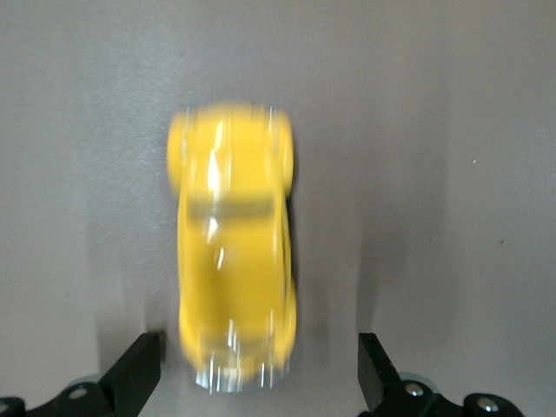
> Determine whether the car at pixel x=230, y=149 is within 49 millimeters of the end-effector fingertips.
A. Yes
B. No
B. No
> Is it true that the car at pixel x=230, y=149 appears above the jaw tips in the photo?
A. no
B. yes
B. yes
